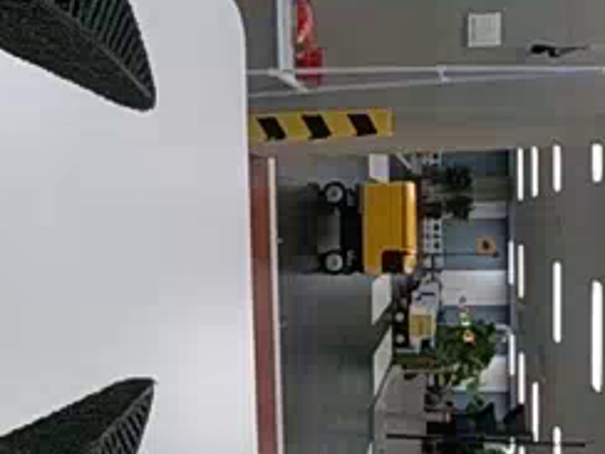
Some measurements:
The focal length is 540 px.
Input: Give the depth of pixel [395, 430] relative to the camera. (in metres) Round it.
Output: Roughly 6.88 metres from the viewpoint.
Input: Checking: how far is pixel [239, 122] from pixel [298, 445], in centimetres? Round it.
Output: 322 centimetres or so.
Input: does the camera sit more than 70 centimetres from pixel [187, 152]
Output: No
